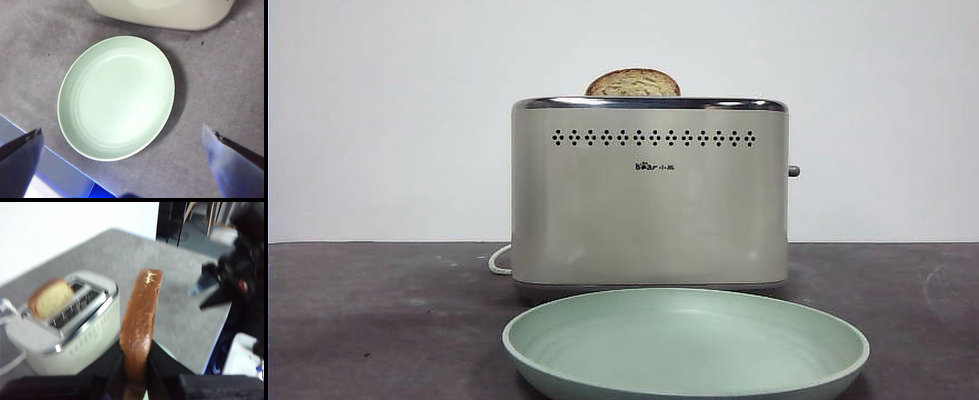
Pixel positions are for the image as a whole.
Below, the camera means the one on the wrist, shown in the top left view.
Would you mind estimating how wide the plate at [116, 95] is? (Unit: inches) 7.7 inches.
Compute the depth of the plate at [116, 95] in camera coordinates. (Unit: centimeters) 37.0 centimeters.
